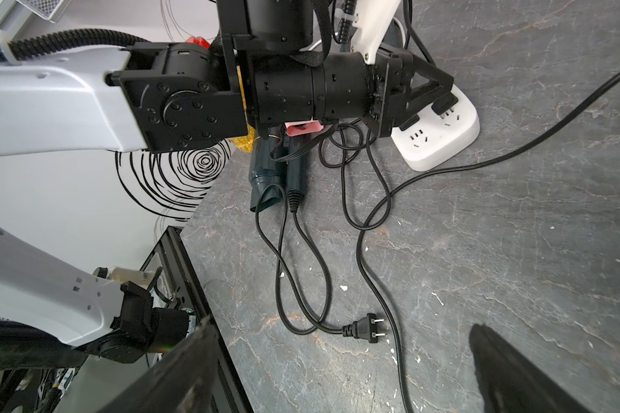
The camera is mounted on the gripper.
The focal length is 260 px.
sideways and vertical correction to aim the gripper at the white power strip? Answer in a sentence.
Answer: Lining the jaws up with the white power strip requires a translation of 11.1 cm to the right and 0.3 cm up.
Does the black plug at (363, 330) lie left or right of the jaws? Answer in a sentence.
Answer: The lateral correction needed for the black plug at (363, 330) is to the right.
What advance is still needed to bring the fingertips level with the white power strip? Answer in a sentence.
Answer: The forward offset of the white power strip from the gripper's fingertips along the tool axis is 24.6 cm.
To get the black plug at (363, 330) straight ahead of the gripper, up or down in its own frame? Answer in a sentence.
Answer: For pointing at the black plug at (363, 330), the required vertical shift in the gripper's own frame is down.
